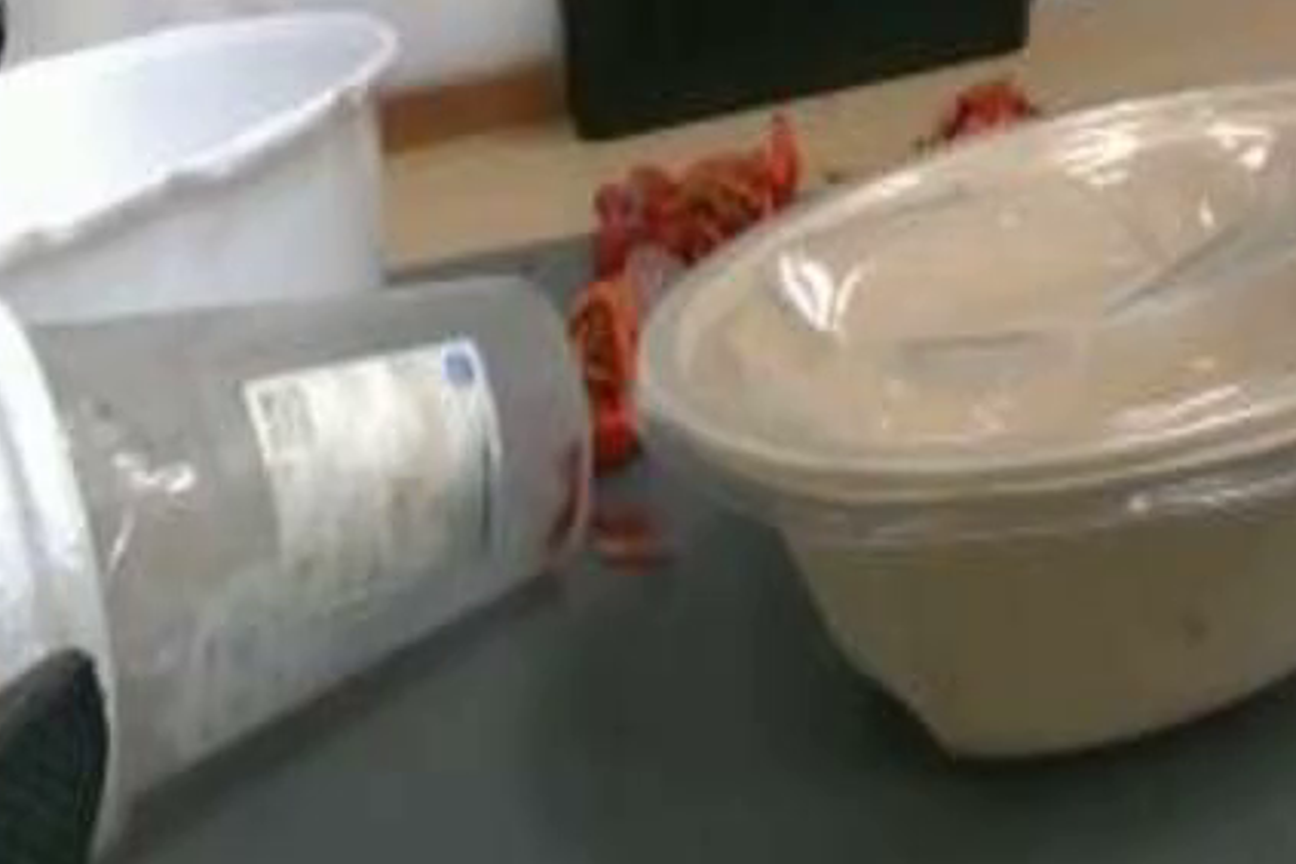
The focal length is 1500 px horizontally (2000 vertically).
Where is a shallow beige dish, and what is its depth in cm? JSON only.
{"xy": [1064, 390], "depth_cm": 24.0}
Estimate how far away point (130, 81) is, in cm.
52.2
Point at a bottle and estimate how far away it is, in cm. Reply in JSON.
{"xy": [237, 507], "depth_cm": 30.9}
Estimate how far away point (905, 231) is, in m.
0.331
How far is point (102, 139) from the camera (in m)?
0.524
